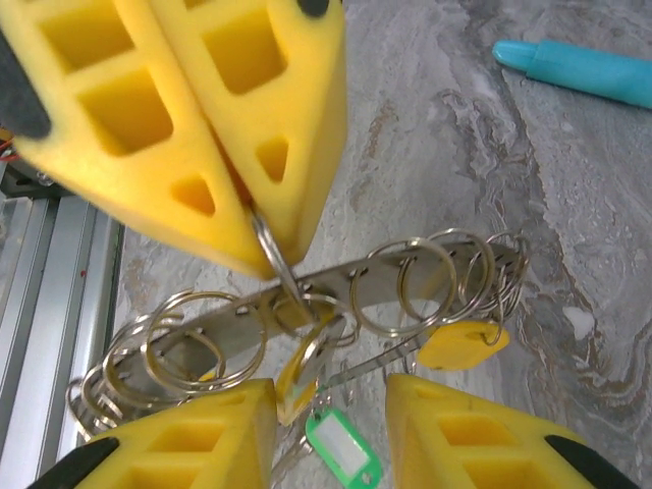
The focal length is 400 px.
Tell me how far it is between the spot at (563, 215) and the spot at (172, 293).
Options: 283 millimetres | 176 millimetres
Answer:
283 millimetres
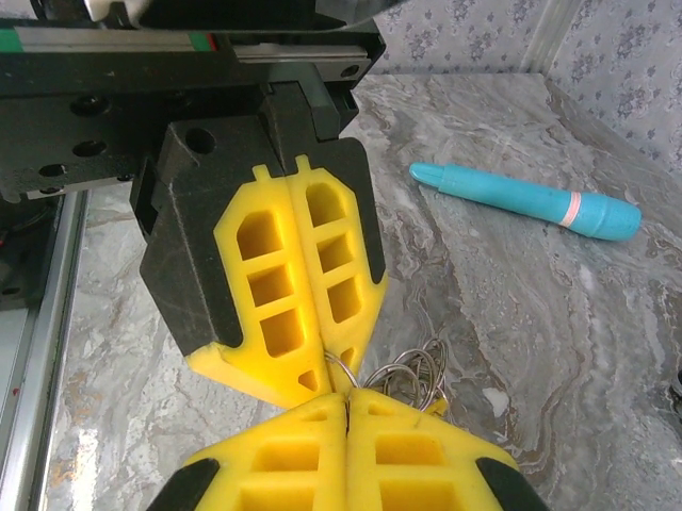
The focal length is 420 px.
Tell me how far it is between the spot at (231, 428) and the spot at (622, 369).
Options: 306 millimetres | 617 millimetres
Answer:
306 millimetres
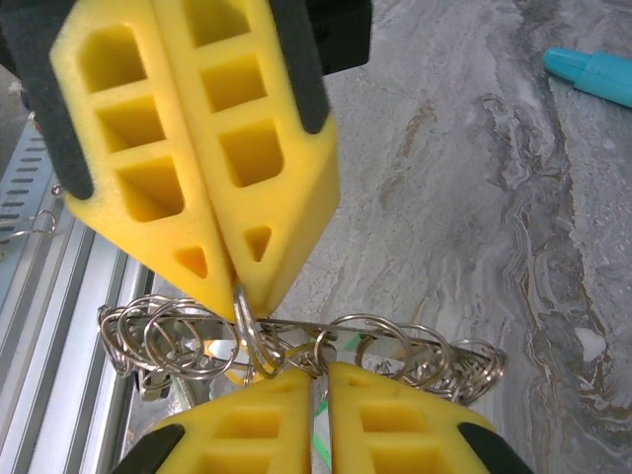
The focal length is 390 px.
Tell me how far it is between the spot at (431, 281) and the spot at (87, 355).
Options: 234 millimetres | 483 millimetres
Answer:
234 millimetres
